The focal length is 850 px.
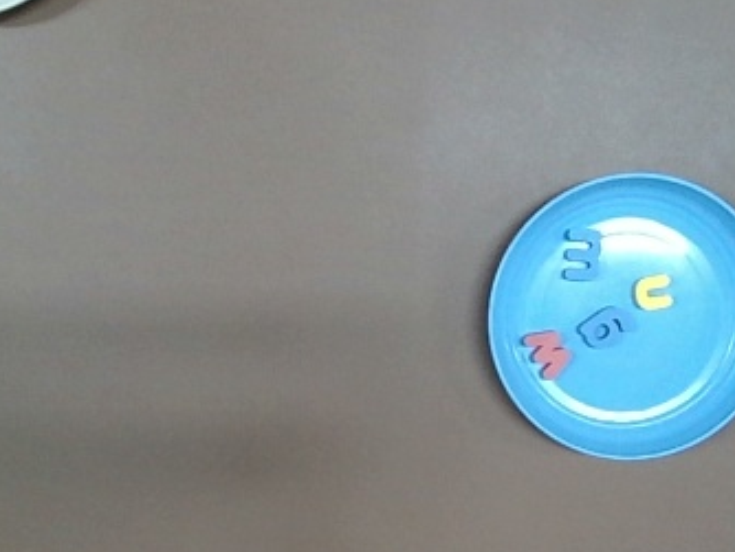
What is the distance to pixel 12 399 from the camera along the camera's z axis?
0.632m

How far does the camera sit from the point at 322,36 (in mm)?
597

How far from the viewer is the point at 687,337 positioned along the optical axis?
1.932 feet

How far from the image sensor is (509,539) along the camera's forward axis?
615 mm

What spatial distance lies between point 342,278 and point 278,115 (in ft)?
0.397

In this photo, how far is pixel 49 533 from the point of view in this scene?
63.9 cm

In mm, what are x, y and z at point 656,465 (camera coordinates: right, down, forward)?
(211, 138, 603)

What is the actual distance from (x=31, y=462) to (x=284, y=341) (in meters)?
0.212

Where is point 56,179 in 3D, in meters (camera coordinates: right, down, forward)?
(-0.219, -0.067, 0.617)

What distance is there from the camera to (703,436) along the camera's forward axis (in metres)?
0.573

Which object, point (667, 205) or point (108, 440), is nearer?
point (667, 205)

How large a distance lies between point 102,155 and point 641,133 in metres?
0.376

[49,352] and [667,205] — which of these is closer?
[667,205]

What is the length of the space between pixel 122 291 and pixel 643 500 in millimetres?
408

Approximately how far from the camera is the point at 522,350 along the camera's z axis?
1.946 ft

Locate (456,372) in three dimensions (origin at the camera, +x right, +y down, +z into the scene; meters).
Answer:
(0.064, 0.070, 0.608)

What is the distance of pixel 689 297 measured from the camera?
0.587m

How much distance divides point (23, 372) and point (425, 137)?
1.109ft

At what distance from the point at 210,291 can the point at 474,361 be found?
0.195m

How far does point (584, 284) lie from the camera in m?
0.593

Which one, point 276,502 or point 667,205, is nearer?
point 667,205
